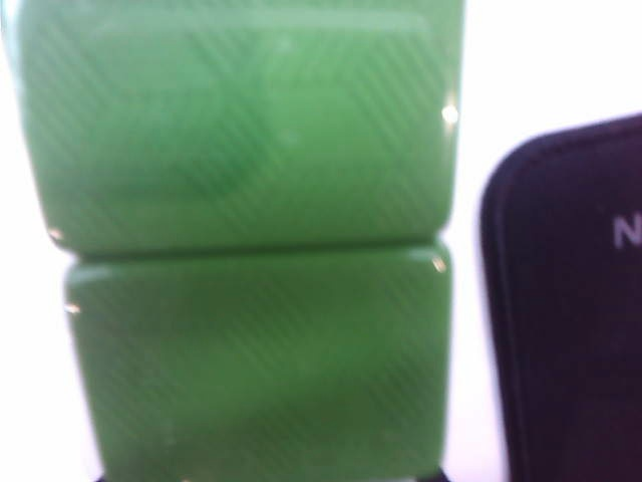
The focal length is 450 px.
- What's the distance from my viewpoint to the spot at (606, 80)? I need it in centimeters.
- 8.8 cm
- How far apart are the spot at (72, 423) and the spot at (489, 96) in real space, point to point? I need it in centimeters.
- 11.6 cm
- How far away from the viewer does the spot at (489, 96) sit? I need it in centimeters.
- 8.8 cm
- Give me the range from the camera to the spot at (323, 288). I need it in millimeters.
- 52 mm
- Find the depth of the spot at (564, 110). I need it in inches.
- 3.5 in
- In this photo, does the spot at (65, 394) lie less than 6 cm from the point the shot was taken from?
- No
